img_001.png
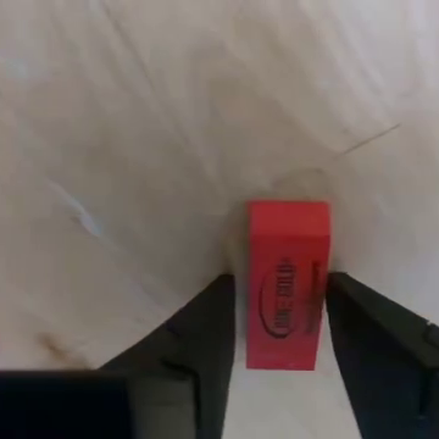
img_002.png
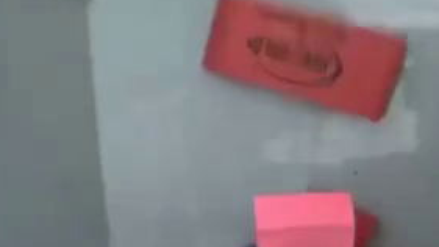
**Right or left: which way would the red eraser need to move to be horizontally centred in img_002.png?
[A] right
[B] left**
[B] left

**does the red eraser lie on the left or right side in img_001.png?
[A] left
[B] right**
[B] right

